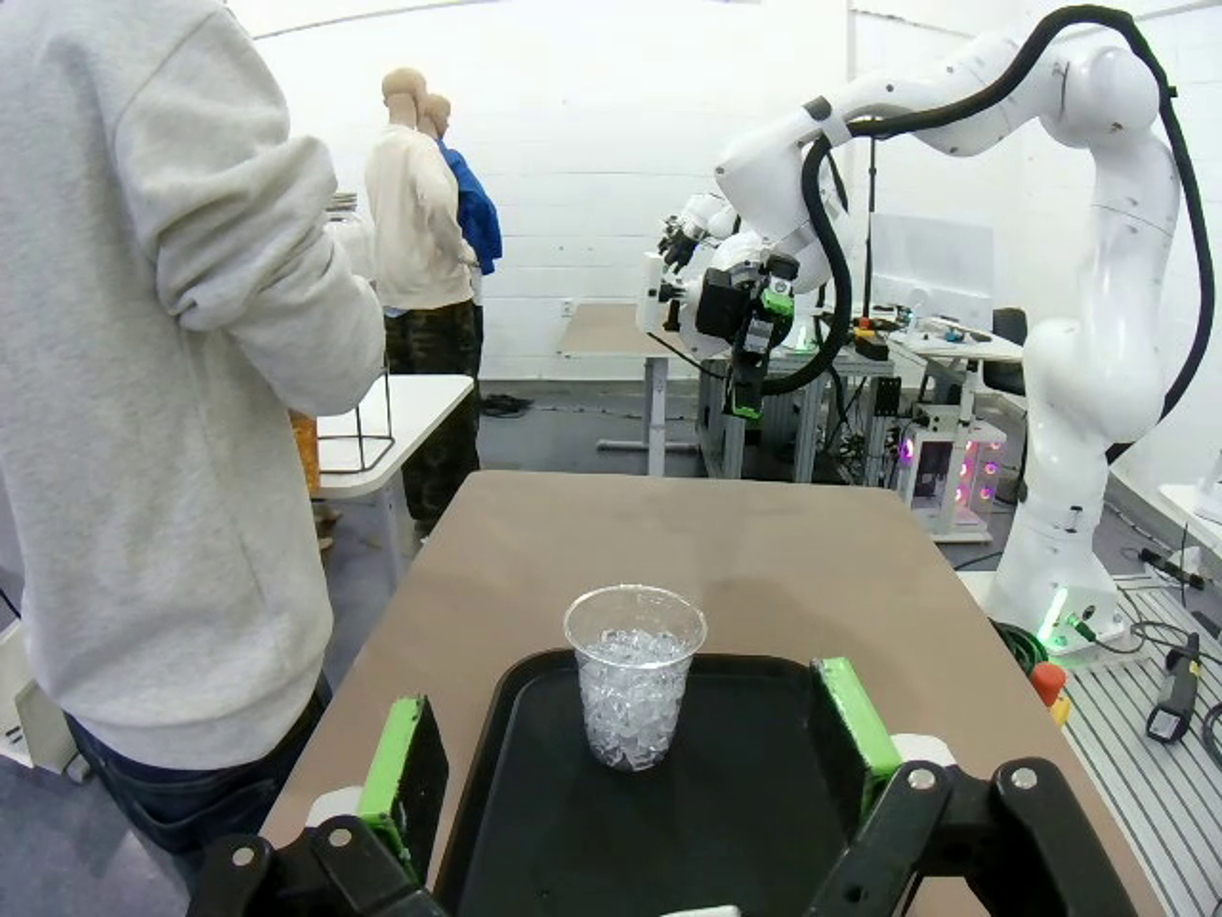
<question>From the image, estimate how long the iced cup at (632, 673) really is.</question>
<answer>12.0 cm</answer>
